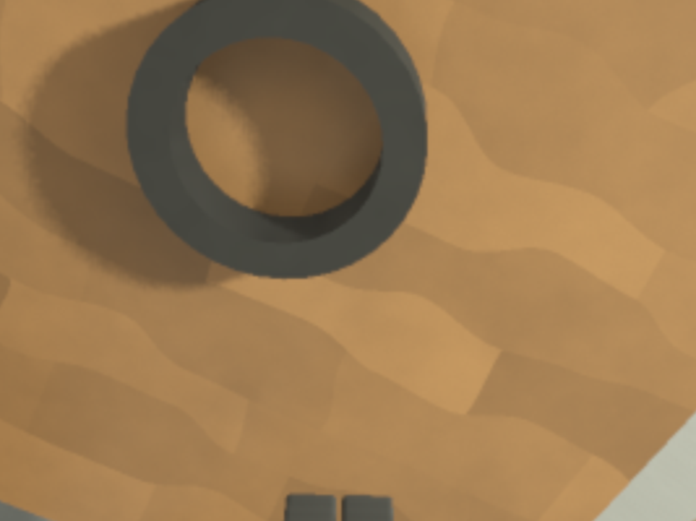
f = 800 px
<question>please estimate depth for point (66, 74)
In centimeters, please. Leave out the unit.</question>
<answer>30.1</answer>
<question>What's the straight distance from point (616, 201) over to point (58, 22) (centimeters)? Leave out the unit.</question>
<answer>21.8</answer>
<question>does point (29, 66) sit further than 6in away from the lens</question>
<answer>yep</answer>
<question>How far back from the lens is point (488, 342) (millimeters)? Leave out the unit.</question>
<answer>343</answer>
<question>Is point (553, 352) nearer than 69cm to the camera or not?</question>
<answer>yep</answer>
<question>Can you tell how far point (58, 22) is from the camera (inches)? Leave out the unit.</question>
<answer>11.5</answer>
